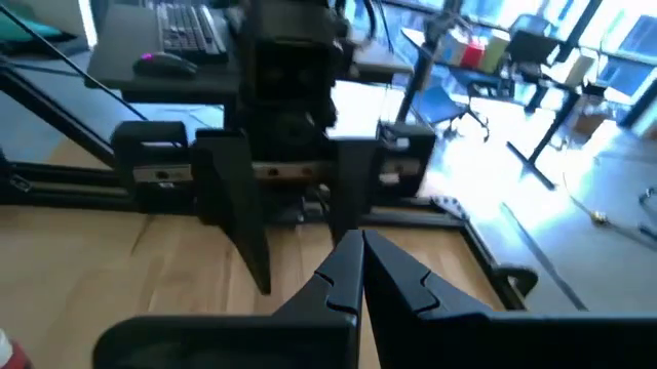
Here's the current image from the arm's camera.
Please tell me the depth of the surface at column 239, row 147 as seen from the camera.
Around 0.17 meters.
If you measured straight from the surface at column 534, row 28 to the surface at column 75, row 242 with a ruler, what would you get?
3.22 meters
Pick the farther one: the surface at column 279, row 167 or the surface at column 534, row 28.
The surface at column 534, row 28, it's more distant.
Estimate the camera's range to the surface at column 542, row 286.
Roughly 1.77 meters from the viewpoint.
Say the depth of the surface at column 428, row 42.
Maybe 2.30 meters.
